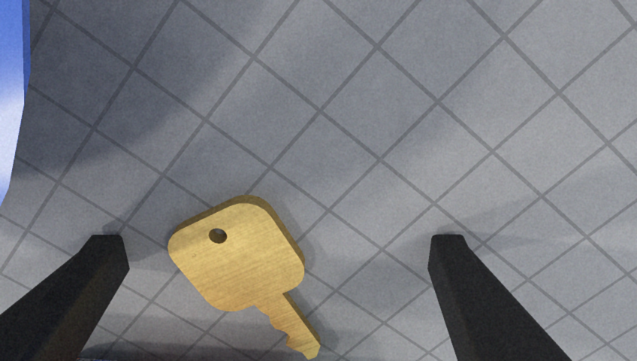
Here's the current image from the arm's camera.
Who is nearer to the camera, pixel [315, 332] or pixel [191, 62]? Return JSON.
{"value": "pixel [191, 62]"}
Give me the depth of the key at [246, 265]. Answer in cm. Return JSON.
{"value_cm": 10}
How far apart, point to point, are the key at [246, 265] and pixel [525, 112] in cm? Return JSON.
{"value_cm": 7}
